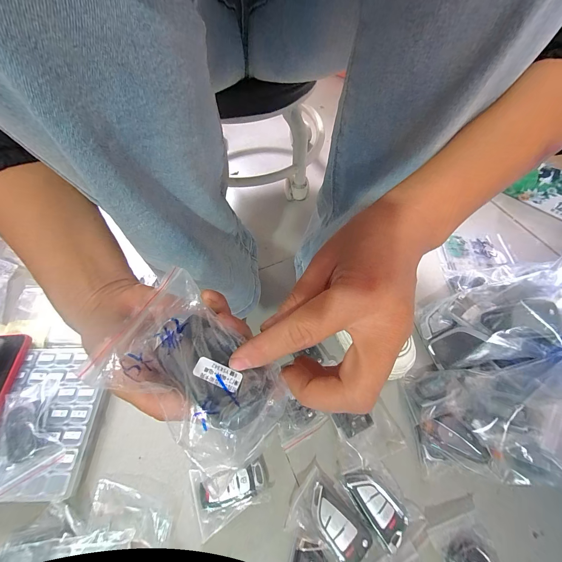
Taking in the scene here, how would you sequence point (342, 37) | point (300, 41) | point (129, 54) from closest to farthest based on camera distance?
point (129, 54) < point (342, 37) < point (300, 41)

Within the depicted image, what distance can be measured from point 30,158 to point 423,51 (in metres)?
0.25

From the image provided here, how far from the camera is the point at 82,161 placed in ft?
0.42

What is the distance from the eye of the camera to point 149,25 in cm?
11.2

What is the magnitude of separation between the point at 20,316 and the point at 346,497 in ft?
1.72

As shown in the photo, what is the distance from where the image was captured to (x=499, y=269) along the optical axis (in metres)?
0.41

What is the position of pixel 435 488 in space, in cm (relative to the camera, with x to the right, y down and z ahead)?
(18.0, 24.2, 31.4)

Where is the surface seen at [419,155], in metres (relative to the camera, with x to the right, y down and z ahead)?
(0.089, -0.081, 0.172)

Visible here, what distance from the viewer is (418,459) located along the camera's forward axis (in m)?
0.33

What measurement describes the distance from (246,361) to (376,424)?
0.941 feet

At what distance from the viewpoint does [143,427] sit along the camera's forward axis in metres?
0.35

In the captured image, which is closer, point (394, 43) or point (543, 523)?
point (394, 43)

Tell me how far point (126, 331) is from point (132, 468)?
27.8cm

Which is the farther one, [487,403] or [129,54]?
[487,403]

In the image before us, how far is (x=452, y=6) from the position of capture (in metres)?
0.13

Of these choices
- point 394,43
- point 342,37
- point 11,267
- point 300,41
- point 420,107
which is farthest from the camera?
point 11,267

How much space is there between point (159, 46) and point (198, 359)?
0.15 meters

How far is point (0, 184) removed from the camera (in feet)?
0.57

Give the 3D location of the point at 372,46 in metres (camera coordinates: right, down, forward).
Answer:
(0.054, -0.139, 0.159)

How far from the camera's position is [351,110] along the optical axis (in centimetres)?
19.5

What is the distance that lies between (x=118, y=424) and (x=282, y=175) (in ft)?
1.51

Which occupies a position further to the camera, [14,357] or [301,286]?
[14,357]

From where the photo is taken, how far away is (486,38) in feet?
0.44
